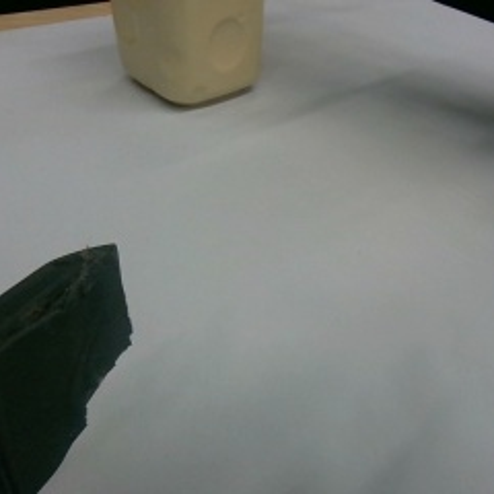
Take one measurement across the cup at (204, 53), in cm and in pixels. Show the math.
Physical span ~ 9.8 cm
Opposite edges: (120, 53), (260, 53)
Apparent span = 260 - 120 = 140 px
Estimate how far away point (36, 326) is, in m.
0.061
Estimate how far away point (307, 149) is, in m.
0.294
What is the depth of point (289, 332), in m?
0.190
